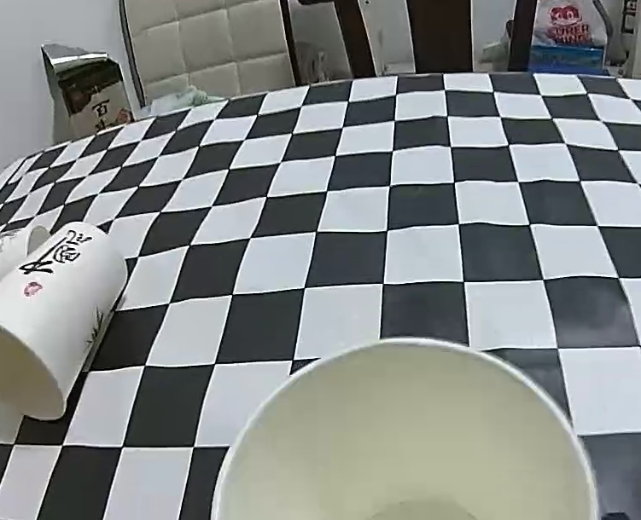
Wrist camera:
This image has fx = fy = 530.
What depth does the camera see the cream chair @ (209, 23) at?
Approx. 1198 mm.
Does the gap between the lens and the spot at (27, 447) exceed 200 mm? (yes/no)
Yes.
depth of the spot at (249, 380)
Approx. 239 mm.
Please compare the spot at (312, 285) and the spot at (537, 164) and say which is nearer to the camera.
The spot at (312, 285).
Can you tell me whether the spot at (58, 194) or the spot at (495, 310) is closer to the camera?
The spot at (495, 310).
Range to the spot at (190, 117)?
Approx. 500 mm.
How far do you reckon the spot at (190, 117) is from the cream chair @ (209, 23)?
Approx. 848 mm.
